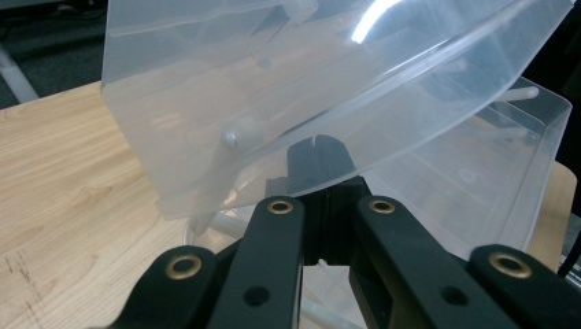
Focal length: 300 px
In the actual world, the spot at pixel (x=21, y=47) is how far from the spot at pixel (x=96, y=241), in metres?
~1.753 m.
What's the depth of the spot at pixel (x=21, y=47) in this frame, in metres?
~1.446 m.
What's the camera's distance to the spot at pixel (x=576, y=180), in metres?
~0.473 m.
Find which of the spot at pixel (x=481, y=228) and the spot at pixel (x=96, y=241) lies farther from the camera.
The spot at pixel (x=481, y=228).
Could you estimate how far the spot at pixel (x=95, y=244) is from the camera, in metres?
~0.275 m.
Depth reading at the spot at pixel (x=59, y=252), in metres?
~0.265 m.
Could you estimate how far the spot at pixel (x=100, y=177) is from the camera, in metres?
~0.321 m.
